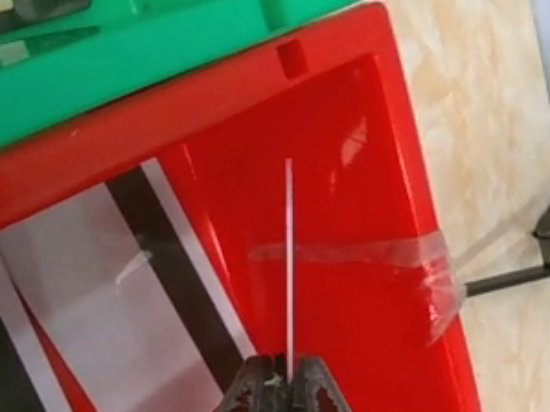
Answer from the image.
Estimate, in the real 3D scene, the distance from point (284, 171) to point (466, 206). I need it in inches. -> 6.2 in
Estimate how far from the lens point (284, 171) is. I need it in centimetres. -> 20.7 cm
